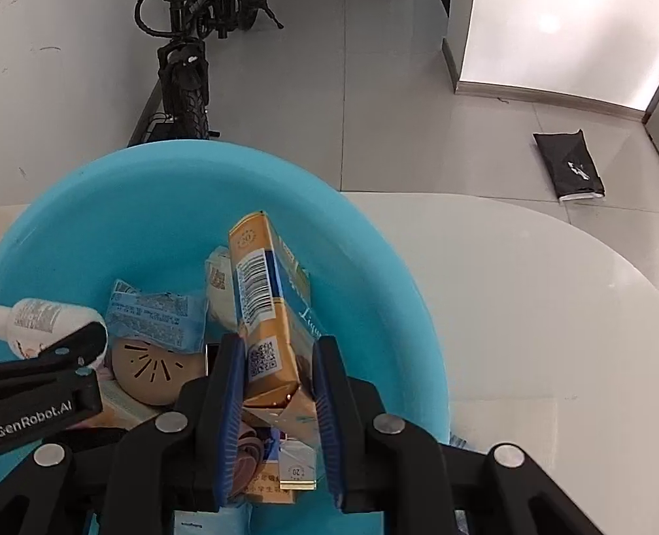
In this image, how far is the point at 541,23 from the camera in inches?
43.09

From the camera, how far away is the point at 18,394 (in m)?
0.109

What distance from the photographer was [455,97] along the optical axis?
4.717 ft

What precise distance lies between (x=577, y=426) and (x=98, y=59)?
1.518m

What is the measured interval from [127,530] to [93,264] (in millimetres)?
249

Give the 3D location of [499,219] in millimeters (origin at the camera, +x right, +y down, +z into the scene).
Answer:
(167, -44, 365)

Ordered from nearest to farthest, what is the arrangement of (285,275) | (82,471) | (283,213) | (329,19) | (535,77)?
(82,471), (285,275), (283,213), (535,77), (329,19)

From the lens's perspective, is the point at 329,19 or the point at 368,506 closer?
the point at 368,506

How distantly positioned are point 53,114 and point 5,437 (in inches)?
45.77

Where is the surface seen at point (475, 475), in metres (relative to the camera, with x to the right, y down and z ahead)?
(0.031, 0.042, 0.071)

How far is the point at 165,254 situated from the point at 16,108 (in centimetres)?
92.3

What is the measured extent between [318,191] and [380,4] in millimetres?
2092

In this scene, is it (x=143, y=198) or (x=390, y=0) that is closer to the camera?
(x=143, y=198)

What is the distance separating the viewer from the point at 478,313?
32.8 cm

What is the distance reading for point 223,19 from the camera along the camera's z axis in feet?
4.453

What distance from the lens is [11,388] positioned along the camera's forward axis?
0.371ft

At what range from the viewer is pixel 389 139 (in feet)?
4.443

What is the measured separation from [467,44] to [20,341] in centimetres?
153.0

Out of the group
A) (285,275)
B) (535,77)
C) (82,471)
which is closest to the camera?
(82,471)

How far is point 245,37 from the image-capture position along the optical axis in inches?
66.26

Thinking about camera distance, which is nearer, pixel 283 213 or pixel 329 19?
pixel 283 213

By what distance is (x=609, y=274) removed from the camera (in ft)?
1.097

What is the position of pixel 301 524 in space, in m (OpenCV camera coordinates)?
(-0.013, 0.172, 0.229)
